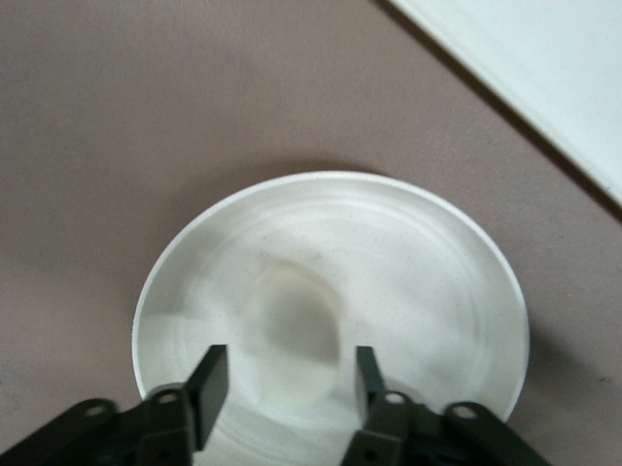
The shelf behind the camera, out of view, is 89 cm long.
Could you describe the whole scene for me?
A round white dish sits on a brownish-grey surface, with a pale, smooth, rounded object in it. Two black gripper fingers reach in from the bottom edge, and part of a flat white object with a straight edge shows in the top right corner.
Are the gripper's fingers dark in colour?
Yes, they're black.
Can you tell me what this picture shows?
It shows a round white dish with a pale, rounded object in it, seen from above with two black gripper fingers in front.
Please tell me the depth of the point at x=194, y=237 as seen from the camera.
About 17.3 centimeters.
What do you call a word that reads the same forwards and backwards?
A palindrome.
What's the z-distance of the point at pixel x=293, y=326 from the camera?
About 19.8 centimeters.
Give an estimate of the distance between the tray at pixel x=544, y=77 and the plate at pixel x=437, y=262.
About 9.5 centimeters.
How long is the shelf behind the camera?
The shelf is 89 cm long.
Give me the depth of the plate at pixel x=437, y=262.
About 18.1 centimeters.
